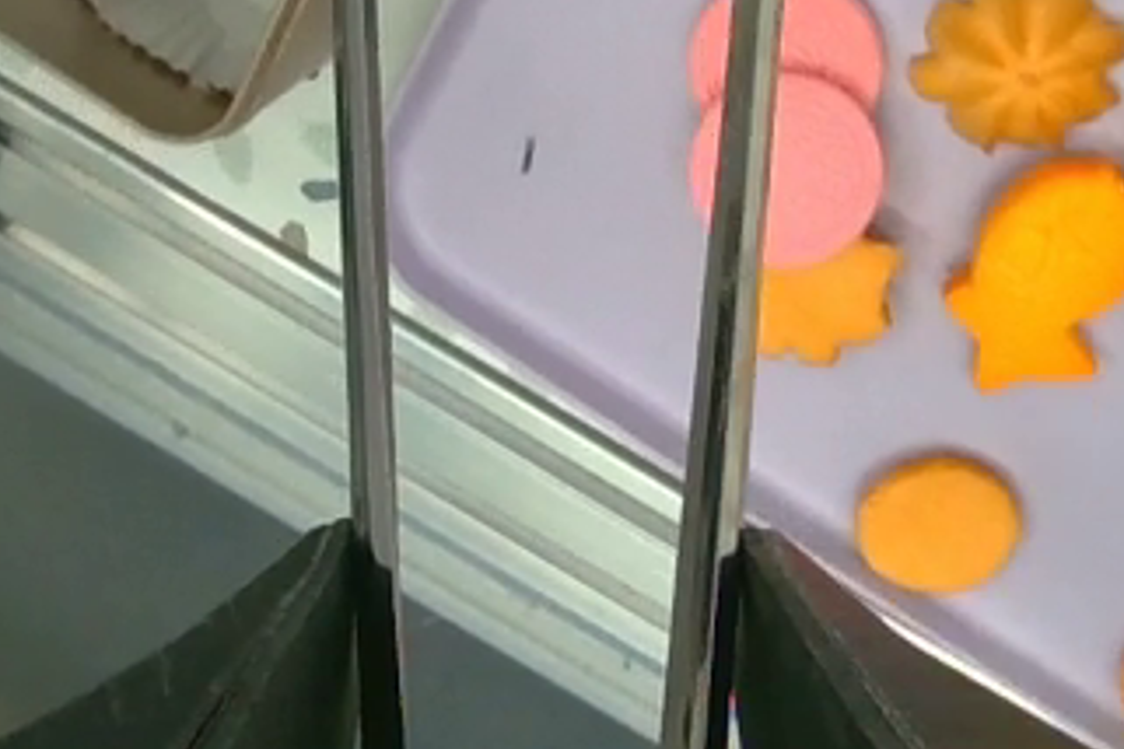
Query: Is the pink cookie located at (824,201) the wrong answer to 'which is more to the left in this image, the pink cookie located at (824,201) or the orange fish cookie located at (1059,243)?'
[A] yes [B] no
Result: B
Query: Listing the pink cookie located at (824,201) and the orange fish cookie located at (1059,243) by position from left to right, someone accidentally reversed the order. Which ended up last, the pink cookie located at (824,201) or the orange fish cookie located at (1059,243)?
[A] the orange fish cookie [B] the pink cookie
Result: B
